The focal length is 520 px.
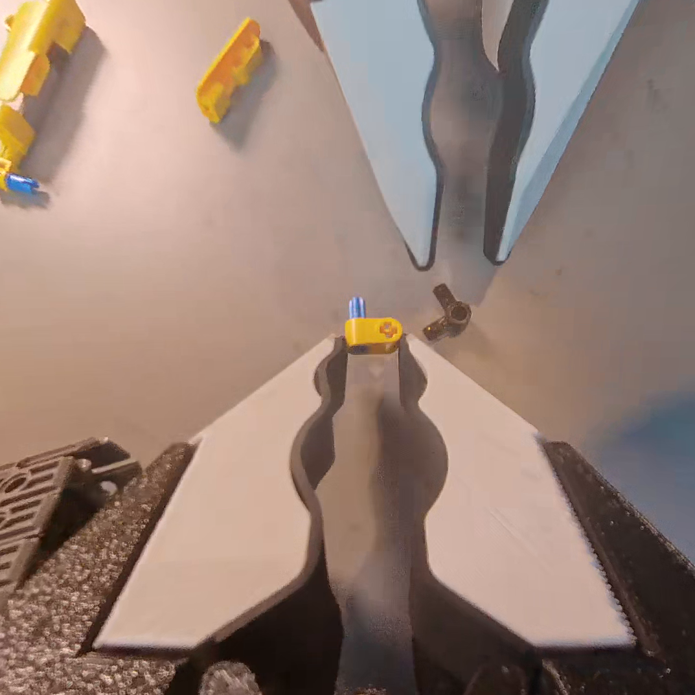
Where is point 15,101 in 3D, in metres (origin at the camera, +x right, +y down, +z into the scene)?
(-0.109, -0.079, 0.189)

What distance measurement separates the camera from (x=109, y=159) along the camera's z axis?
192 millimetres

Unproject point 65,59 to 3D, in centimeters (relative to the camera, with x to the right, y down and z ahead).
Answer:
(-9.9, -10.0, 20.3)

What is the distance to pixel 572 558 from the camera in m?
0.07

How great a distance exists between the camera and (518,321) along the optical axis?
163 millimetres

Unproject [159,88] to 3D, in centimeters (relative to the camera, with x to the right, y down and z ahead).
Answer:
(-6.5, -8.9, 19.9)

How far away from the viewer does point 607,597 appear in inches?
2.52

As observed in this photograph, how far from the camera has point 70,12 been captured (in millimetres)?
199

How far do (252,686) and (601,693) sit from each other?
0.04 meters

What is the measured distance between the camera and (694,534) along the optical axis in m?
0.14

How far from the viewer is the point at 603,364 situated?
0.16 metres

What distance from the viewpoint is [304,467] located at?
0.09 metres

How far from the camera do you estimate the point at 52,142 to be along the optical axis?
196 mm
